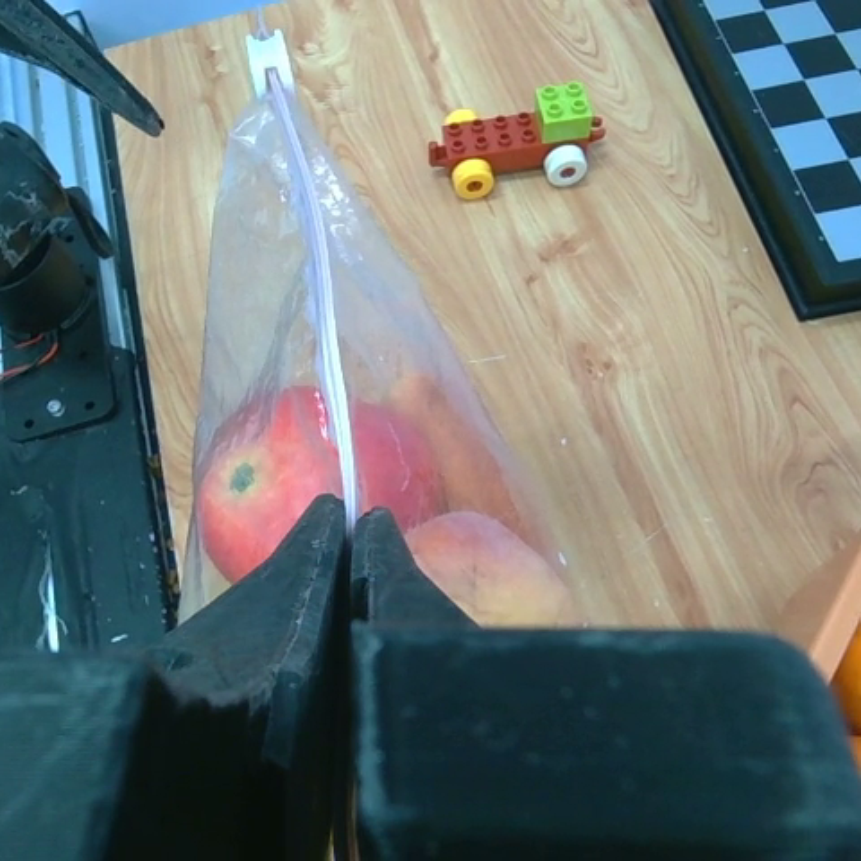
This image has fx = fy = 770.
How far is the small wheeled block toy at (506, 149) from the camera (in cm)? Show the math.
Real size: about 11.2 cm
Edges: (436, 168), (601, 124)
Size in the image = sqrt((601 - 436)^2 + (168 - 124)^2) = 171 px
Depth = focal length * real size / size in the image = 770 * 11.2 / 171 = 50.4 cm
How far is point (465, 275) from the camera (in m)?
0.51
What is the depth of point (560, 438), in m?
0.45
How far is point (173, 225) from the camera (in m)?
0.56
